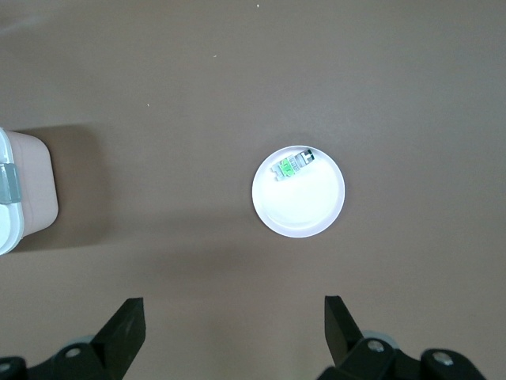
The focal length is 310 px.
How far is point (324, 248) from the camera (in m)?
0.638
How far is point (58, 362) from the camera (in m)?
0.099
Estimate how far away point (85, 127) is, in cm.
63.4
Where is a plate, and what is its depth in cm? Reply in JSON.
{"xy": [297, 206], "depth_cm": 63.1}
